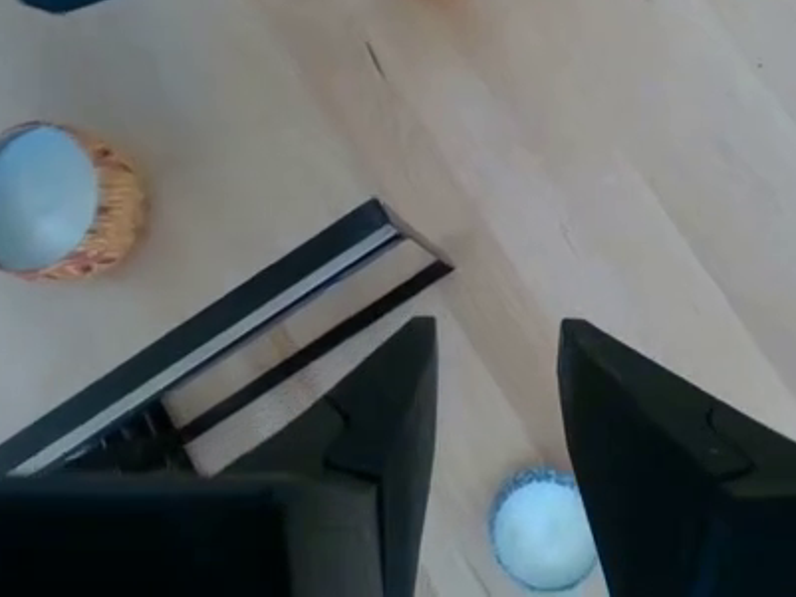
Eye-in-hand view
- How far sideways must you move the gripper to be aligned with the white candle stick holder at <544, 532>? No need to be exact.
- 4 cm to the right to line up with the white candle stick holder at <544, 532>.
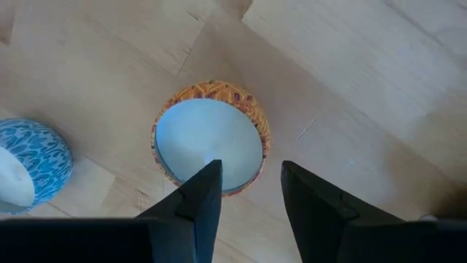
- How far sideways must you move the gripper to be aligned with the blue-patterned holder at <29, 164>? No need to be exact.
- 13 cm to the left to line up with the blue-patterned holder at <29, 164>.
